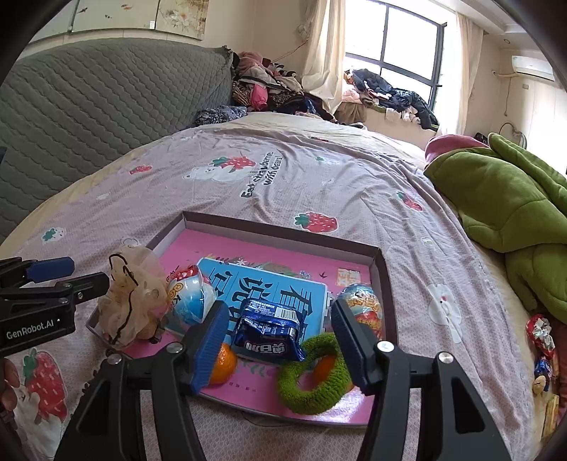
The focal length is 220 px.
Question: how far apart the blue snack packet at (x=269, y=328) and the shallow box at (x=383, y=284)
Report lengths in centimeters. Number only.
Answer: 15.3

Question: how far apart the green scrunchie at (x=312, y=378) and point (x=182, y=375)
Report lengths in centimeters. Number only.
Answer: 14.4

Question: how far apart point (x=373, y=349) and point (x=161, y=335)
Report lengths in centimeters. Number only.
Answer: 20.2

